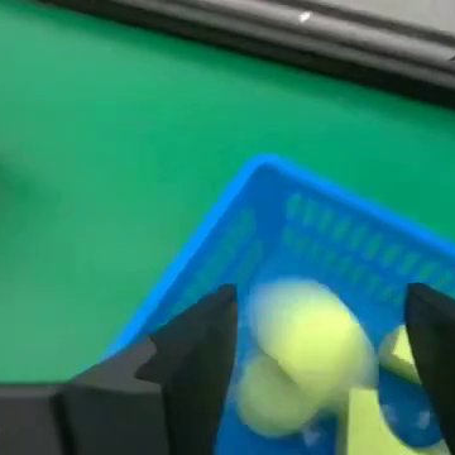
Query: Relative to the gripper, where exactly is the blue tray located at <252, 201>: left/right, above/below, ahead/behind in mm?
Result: Left by 20 millimeters; up by 13 millimeters; forward by 47 millimeters.
